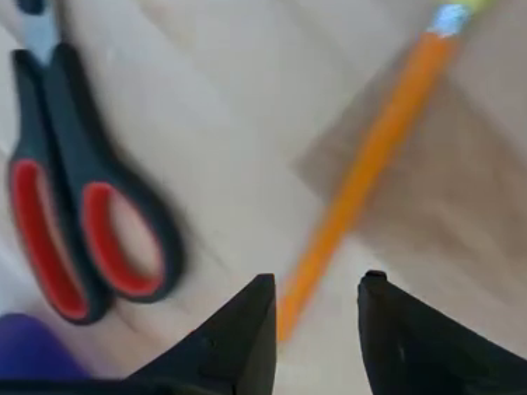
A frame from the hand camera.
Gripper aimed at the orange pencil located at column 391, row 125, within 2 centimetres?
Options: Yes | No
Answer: No
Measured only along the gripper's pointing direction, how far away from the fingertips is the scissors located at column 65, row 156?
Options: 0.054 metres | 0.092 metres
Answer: 0.054 metres
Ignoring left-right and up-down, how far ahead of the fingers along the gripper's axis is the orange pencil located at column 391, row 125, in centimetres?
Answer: 1.9 centimetres
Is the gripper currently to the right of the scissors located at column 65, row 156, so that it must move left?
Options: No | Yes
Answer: Yes
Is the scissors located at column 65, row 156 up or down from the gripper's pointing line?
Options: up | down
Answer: up
